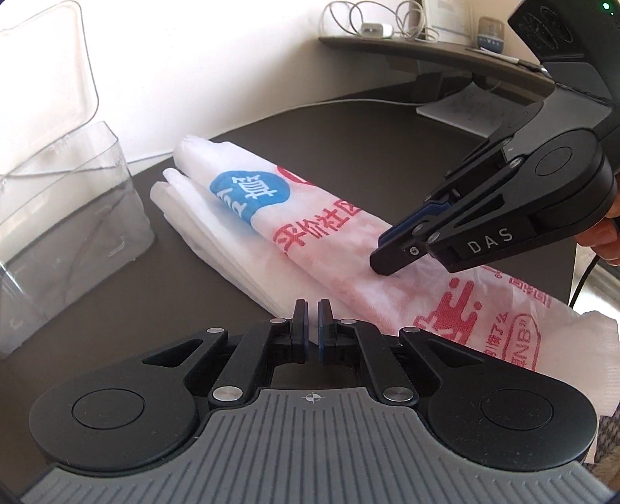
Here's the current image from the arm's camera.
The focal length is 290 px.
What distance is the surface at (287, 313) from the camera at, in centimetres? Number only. 16.4
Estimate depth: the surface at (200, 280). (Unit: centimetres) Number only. 20.2
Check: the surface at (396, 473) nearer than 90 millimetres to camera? yes
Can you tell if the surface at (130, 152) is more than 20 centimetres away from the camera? yes
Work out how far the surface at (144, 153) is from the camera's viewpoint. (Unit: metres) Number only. 0.341
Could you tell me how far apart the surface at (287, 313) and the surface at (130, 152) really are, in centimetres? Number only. 33.2
